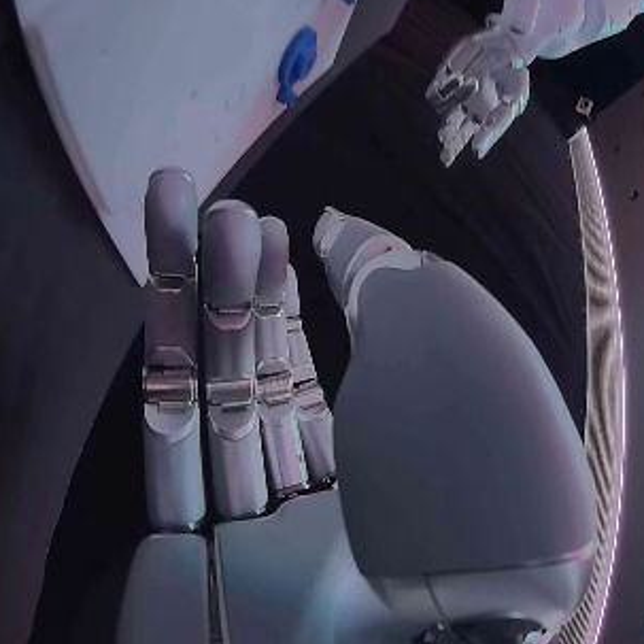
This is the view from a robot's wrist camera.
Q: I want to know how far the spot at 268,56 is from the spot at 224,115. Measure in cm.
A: roughly 6.3 centimeters
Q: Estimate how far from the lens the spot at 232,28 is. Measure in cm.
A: roughly 15.8 centimeters
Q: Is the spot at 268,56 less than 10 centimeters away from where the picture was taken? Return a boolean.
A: false
